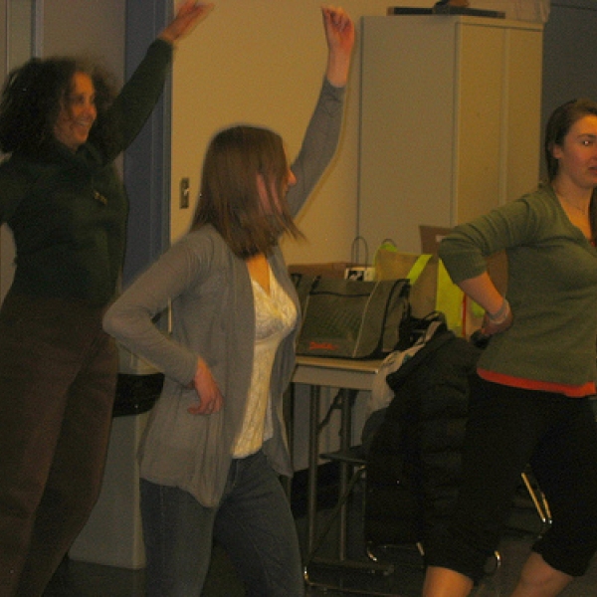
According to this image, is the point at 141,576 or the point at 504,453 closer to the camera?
the point at 504,453

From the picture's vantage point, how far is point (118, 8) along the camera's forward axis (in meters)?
8.60

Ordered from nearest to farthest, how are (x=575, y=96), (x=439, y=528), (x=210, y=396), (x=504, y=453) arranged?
1. (x=210, y=396)
2. (x=504, y=453)
3. (x=439, y=528)
4. (x=575, y=96)

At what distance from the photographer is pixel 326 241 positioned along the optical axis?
10.6 metres

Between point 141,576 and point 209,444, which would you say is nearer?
point 209,444

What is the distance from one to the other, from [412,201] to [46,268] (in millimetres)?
4946

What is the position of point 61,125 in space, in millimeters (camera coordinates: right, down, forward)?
(-610, -444, 5924)

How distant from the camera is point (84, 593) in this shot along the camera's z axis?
24.6 feet

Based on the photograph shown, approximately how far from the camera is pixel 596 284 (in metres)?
5.64

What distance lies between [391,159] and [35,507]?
5063 mm

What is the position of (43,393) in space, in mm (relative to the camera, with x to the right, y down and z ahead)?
(-642, 239, 5799)

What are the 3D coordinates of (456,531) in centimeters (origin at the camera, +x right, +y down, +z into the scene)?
(38, 57, 563)

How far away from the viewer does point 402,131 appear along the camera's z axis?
10.6 m

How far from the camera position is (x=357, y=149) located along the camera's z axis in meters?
10.9

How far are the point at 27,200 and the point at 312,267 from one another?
390 cm

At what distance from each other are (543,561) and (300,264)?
172 inches

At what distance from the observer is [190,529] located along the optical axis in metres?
4.35

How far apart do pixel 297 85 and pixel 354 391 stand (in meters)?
1.43

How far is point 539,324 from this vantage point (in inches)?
221

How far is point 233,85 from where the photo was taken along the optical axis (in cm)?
945

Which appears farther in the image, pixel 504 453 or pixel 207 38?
pixel 207 38

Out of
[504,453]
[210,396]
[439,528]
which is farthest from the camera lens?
[439,528]

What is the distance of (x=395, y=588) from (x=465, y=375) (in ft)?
4.35
